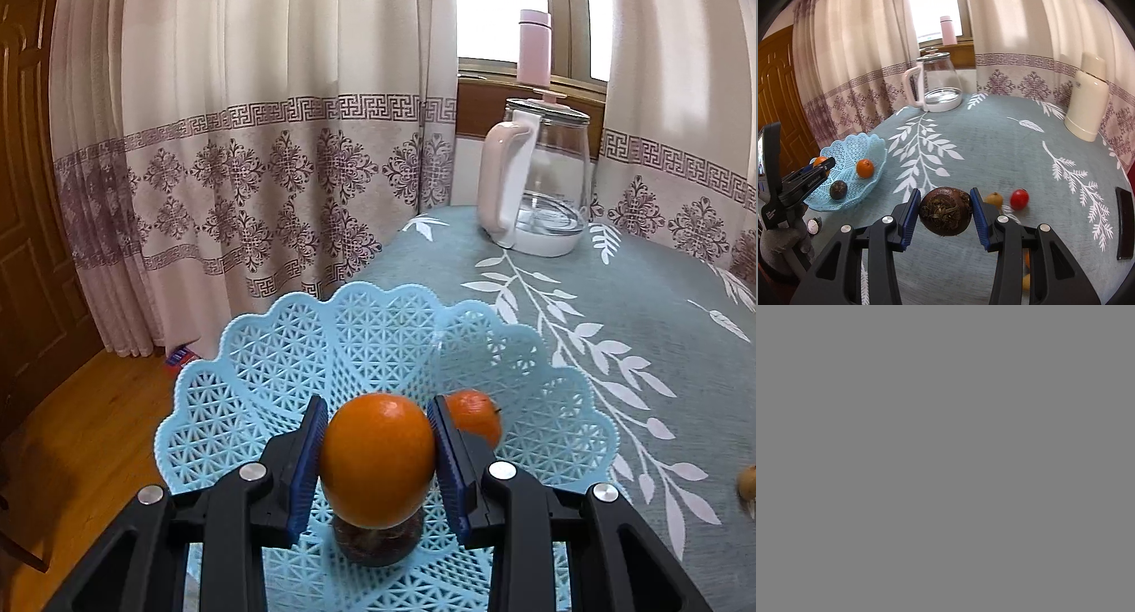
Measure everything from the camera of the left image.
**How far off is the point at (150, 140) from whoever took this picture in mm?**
773

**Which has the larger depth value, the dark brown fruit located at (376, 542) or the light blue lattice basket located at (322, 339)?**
light blue lattice basket

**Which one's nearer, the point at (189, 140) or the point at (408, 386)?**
point at (408, 386)

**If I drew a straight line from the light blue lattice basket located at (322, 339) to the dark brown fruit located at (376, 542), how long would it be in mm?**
128

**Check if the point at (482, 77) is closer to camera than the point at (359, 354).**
Nope.

